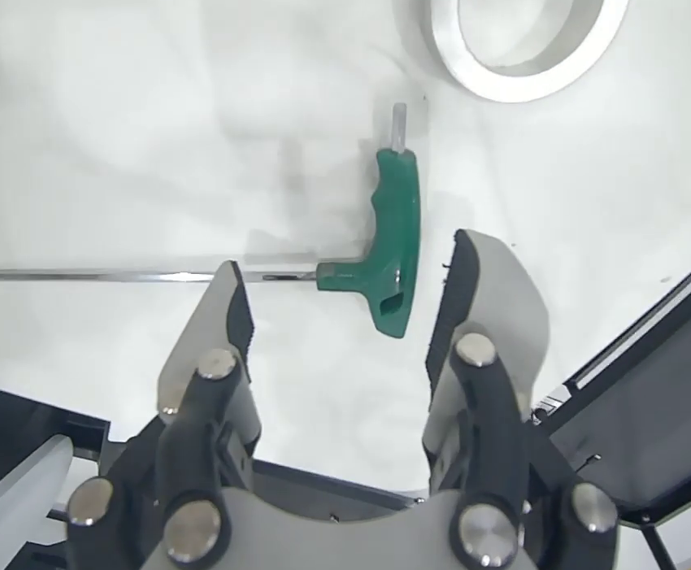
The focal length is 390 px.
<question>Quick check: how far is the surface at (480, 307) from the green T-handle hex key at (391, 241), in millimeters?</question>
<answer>47 mm</answer>
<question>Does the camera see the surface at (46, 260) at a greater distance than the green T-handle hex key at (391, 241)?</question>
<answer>yes</answer>
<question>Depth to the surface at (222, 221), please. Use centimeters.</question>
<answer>14.5 cm</answer>
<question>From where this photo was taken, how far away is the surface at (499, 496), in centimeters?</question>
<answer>6.4 cm</answer>
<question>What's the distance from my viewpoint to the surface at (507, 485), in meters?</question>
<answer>0.066 m</answer>
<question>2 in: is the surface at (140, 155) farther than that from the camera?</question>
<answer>yes</answer>
